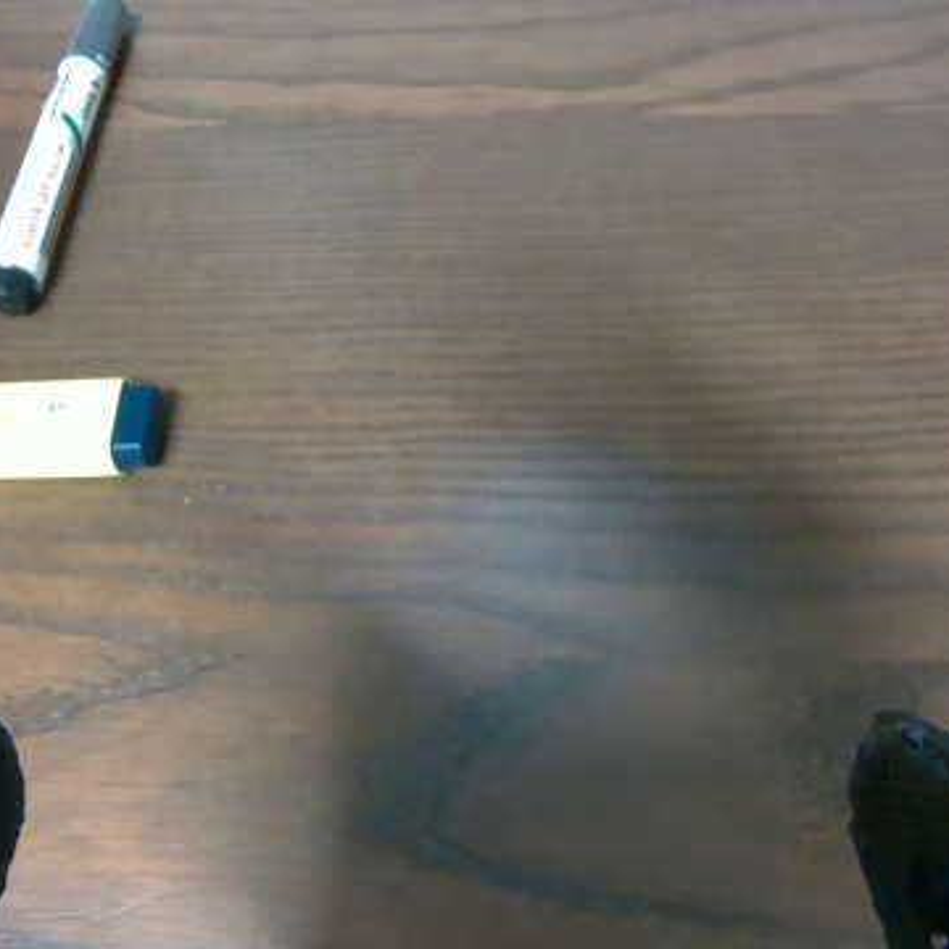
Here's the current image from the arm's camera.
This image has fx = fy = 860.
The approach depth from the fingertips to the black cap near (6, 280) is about 16.7 centimetres.
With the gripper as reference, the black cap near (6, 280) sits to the left.
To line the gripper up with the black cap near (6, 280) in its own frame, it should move 12.0 centimetres to the left and 2.0 centimetres up.
